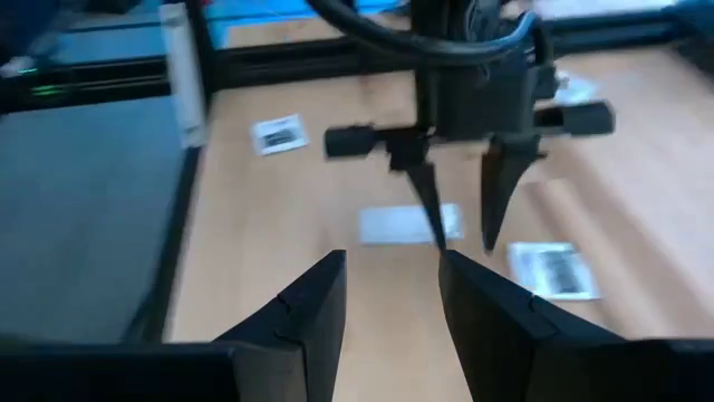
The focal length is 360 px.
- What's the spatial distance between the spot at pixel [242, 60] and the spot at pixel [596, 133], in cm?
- I get 41.1 cm.
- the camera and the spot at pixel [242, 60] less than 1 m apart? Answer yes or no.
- Yes.
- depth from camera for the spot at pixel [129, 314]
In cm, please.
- I'd estimate 27.1 cm.
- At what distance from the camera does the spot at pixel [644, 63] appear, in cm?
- I'd estimate 47.7 cm.
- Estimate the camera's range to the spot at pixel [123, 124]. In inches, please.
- I'd estimate 16.4 in.
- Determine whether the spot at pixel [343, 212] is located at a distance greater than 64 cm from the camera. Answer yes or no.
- No.
